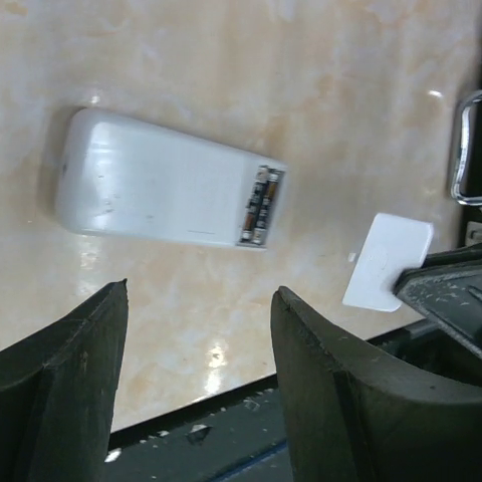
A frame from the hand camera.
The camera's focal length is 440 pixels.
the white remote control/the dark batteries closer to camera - The white remote control.
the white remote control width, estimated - 2.0 inches.
